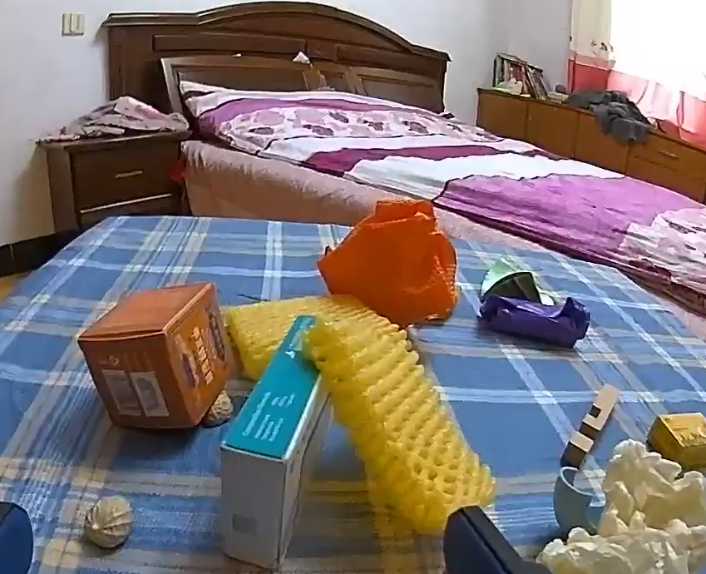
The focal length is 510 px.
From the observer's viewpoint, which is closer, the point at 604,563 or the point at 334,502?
the point at 604,563

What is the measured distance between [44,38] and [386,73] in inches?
69.37

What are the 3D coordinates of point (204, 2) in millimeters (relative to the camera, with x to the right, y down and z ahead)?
(-556, -1253, 1900)

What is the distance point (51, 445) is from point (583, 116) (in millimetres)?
3474

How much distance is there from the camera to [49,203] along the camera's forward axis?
1.698 meters

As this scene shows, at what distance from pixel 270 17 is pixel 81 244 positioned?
2.094 metres

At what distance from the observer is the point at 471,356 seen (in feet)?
0.981

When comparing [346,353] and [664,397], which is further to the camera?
[664,397]

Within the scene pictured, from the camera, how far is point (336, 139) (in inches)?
68.53

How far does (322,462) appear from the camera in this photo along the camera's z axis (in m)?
0.197

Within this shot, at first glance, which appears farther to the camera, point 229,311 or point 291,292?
point 291,292

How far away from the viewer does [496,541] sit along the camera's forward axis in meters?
0.088

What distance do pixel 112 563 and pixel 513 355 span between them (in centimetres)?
25.2

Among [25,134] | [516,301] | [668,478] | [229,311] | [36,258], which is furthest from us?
[36,258]

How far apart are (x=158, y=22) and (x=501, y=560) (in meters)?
2.155

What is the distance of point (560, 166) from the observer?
1919 mm

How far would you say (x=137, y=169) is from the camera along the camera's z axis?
5.229 feet

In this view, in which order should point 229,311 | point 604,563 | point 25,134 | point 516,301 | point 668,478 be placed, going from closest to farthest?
point 604,563 → point 668,478 → point 229,311 → point 516,301 → point 25,134

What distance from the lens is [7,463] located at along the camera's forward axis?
16.1cm

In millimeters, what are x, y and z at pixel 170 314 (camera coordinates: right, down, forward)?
(-71, 10, 190)

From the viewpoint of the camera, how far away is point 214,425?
0.208 metres

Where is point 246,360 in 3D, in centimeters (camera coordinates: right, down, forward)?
(-5.0, 3.5, 23.5)

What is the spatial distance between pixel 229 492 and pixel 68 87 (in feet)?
6.485
